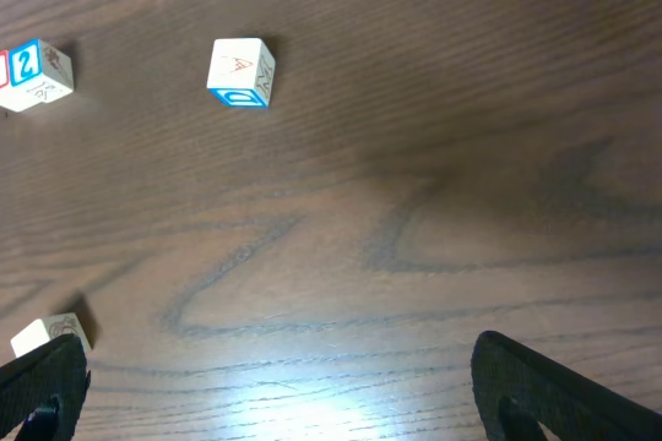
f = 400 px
Advance the TCP 30 cm along its approach direction: would it remain short of the white block at [243, 60]? Answer yes or no. -> No
For alignment with the white block at [243, 60], what lateral step should the arm take? -> Left 1.8 cm
how far is the white block at [243, 60] off the gripper line vertically in the hand cam -> Up 5.9 cm
